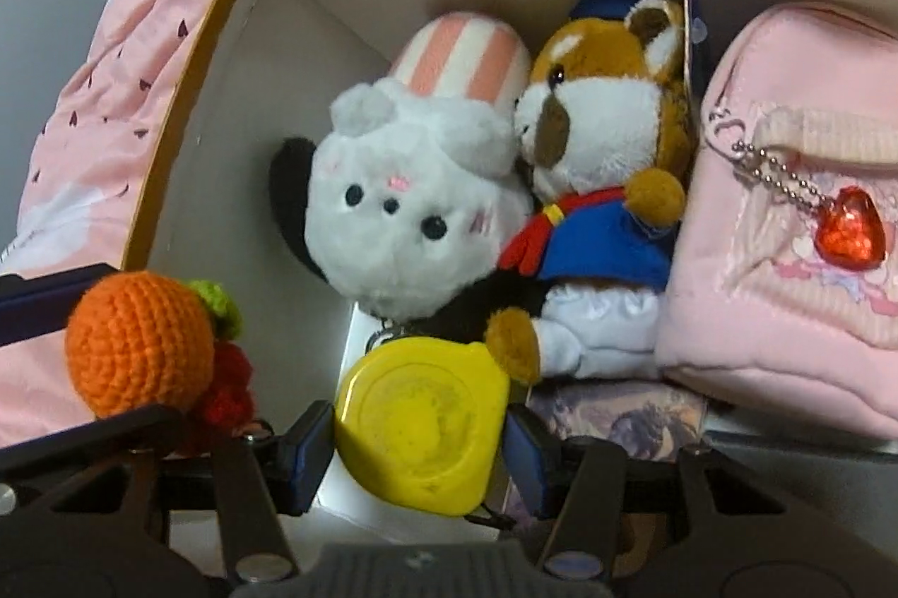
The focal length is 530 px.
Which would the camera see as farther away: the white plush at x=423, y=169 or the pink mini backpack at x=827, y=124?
The white plush
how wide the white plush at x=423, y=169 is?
6.9 centimeters
